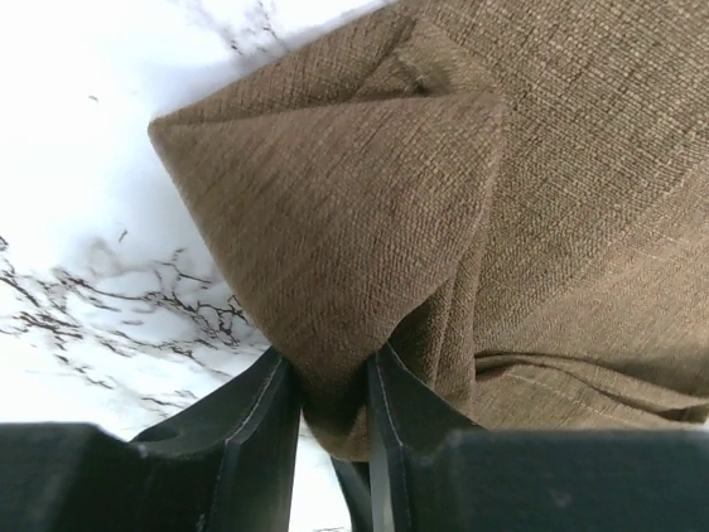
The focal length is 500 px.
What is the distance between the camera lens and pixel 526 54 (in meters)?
0.114

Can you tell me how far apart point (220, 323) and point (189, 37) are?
7.5 cm

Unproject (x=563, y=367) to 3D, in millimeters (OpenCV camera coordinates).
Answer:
(84, 41, 198)

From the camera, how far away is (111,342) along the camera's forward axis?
0.132 m

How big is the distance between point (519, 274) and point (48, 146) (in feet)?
0.419

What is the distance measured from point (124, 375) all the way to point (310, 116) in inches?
3.60

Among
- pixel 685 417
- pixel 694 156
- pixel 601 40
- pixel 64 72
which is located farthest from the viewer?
pixel 685 417

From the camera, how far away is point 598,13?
0.369ft

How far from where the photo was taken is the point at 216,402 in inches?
3.55

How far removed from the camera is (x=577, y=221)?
0.477 ft

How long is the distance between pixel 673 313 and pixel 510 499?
0.676 ft

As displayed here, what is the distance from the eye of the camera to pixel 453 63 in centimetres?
11.2

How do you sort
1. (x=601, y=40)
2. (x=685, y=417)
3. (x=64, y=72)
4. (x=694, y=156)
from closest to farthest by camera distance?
(x=64, y=72), (x=601, y=40), (x=694, y=156), (x=685, y=417)

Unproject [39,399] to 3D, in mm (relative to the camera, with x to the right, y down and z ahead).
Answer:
(-89, 38, 137)

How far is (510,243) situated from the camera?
5.75 inches

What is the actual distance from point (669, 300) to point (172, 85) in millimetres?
191

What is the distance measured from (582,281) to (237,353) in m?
0.114

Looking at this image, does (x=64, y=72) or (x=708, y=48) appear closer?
(x=64, y=72)

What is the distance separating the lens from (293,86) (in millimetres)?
106

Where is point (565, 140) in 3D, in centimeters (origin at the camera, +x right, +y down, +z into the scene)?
(5.5, -3.3, 13.0)

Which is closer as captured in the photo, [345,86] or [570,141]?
[345,86]

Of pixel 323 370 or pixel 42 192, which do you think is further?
pixel 323 370

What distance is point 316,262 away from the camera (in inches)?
4.48
